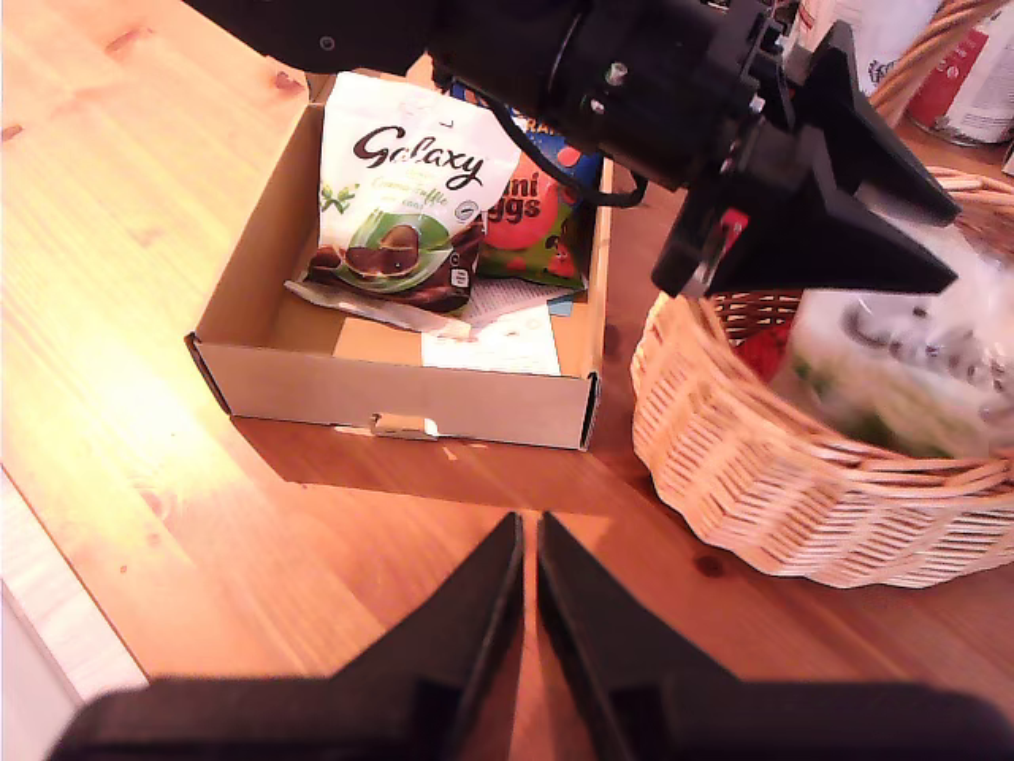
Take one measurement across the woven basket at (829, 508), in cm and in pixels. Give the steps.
Physical span: about 16.6 cm
Edge pixels: (643, 333), (954, 576)
Span in pixels = sqrt((954 - 643)^2 + (576 - 333)^2) = 395 px
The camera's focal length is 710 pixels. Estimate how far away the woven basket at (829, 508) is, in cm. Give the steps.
Depth = focal length * physical span / span in pixels = 710 * 16.6 / 395 = 29.8 cm
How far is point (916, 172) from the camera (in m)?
0.268
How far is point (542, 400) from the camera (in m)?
0.350
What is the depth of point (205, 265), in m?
0.460
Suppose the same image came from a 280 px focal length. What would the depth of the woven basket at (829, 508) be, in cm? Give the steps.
Depth = focal length * physical span / span in pixels = 280 * 16.6 / 395 = 11.8 cm
